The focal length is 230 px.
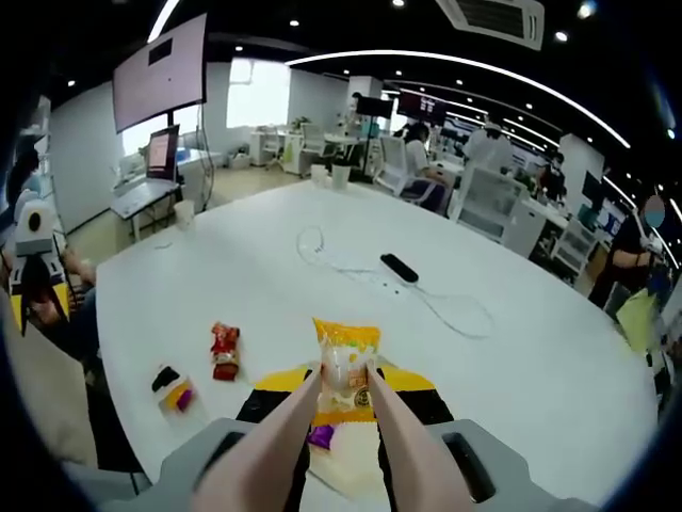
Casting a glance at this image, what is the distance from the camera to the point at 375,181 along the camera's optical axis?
7.253 ft

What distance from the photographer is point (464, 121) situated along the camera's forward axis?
178.65 inches

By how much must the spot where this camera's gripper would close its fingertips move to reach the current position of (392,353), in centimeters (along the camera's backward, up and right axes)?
(-23.1, -9.8, 7.0)

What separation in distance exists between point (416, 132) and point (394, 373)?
232.1 cm

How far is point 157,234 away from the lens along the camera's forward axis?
565 mm

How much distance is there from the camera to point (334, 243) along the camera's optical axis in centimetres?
61.9

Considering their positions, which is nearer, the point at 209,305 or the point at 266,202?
the point at 209,305

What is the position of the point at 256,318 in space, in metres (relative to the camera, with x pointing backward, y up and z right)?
(-0.384, -0.100, -0.163)

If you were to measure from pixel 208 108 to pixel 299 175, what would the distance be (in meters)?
2.568

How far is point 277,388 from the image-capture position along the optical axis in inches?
3.13

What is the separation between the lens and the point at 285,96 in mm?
4131

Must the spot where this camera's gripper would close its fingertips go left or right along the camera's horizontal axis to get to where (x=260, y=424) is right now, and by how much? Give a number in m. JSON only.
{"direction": "left", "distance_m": 0.036}

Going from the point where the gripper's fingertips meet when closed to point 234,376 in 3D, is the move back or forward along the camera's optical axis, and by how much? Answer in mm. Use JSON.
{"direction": "forward", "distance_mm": 153}

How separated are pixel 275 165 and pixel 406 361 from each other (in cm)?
472.0

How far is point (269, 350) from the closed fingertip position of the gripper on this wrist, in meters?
0.262

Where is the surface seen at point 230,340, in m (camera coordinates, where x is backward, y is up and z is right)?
(-0.300, -0.118, -0.175)

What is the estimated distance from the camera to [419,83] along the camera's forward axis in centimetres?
435.9

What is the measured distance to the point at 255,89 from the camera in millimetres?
3547

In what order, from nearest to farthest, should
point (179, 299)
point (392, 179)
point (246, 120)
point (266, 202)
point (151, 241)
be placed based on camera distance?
1. point (179, 299)
2. point (151, 241)
3. point (266, 202)
4. point (392, 179)
5. point (246, 120)

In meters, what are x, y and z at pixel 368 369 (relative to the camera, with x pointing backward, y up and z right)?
(-0.110, -0.056, 0.012)

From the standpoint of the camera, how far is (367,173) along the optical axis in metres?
3.985

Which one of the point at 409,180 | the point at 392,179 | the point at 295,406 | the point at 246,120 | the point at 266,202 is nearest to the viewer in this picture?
the point at 295,406

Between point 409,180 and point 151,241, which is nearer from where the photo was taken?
point 151,241

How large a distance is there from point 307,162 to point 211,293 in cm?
371.0

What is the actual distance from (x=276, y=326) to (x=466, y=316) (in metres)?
0.398

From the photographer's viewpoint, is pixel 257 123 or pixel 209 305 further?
pixel 257 123

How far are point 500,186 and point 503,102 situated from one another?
4.597 metres
